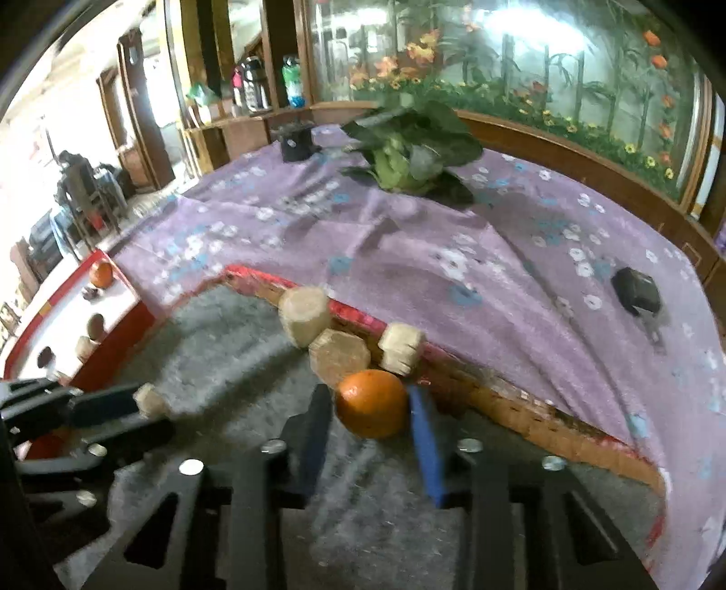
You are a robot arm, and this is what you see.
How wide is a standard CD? A standard CD is 12 centimetres across.
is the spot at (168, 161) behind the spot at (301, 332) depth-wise Yep
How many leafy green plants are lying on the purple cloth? Just one.
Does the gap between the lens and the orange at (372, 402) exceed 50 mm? Yep
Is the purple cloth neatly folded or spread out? The purple cloth is spread out.
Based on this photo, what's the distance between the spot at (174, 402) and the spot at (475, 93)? 1278 mm
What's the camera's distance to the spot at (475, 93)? 770 mm
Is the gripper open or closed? Open, around the orange ball.
